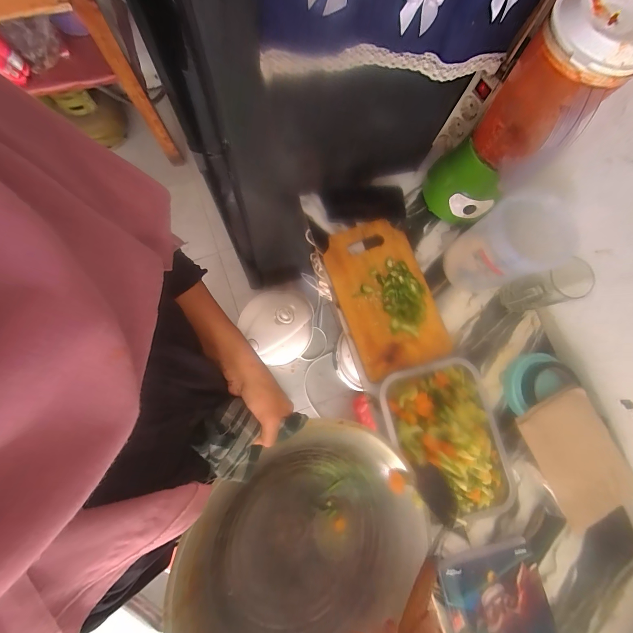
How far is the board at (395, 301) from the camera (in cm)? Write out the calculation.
Edge pixels: (357, 224), (413, 367)
True size: about 29.4 cm
Apparent size = sqrt((413 - 357)^2 + (367 - 224)^2) = 154 px
Focal length: about 290 px
Distance = focal length * true size / apparent size = 290 * 29.4 / 154 = 55.4 cm
